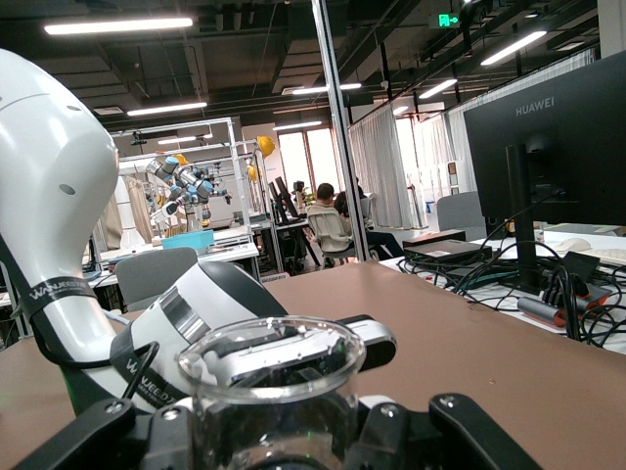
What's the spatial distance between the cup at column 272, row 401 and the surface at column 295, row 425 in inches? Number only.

0.4

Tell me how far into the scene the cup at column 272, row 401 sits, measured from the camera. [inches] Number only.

4.1

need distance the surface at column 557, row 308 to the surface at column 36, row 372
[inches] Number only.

43.2

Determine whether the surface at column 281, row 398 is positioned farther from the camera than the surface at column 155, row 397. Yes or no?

No.

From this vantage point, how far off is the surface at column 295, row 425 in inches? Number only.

4.1

